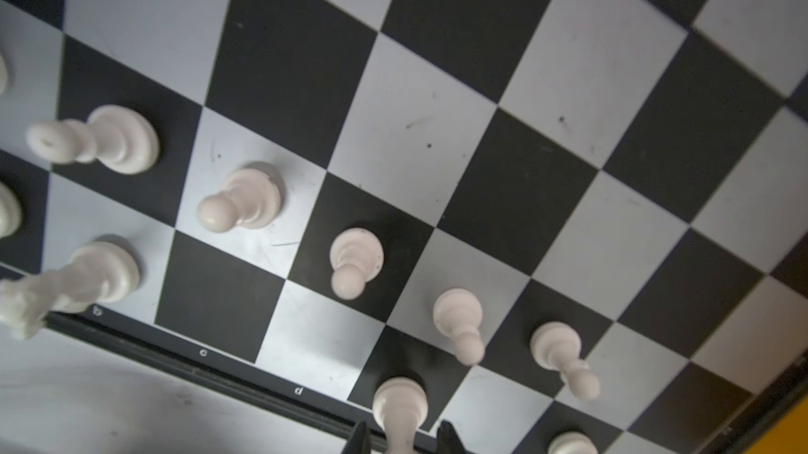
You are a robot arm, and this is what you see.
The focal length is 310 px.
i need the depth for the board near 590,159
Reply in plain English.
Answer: Close to 9.0 cm.
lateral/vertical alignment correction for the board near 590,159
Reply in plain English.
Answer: 5.6 cm right and 7.2 cm up to line up with the board near 590,159.
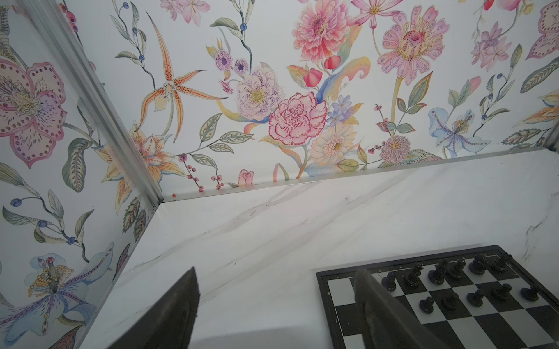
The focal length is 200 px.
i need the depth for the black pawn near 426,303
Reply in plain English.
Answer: Close to 27.4 cm.
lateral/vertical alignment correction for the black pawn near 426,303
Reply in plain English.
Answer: 21.1 cm right and 19.2 cm down to line up with the black pawn near 426,303.
